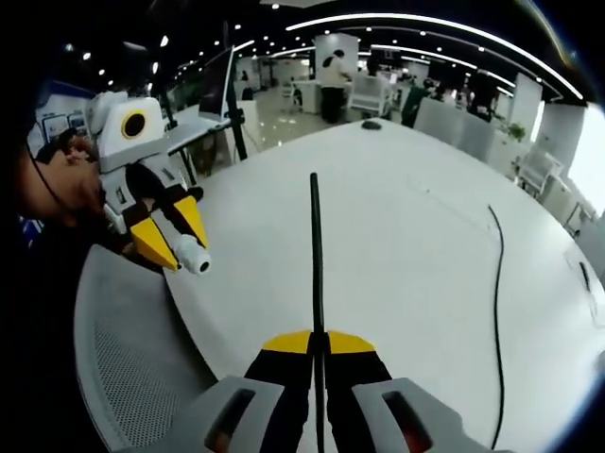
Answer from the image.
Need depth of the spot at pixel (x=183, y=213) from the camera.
5.4 inches

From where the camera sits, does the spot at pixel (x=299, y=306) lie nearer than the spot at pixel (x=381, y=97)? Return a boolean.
true

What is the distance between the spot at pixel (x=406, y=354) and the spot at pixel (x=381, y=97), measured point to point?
115.2 inches

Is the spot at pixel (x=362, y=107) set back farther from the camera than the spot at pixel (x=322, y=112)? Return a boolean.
false

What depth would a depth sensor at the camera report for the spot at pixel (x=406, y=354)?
8.4 inches

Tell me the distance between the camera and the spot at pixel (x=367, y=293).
11.2 inches

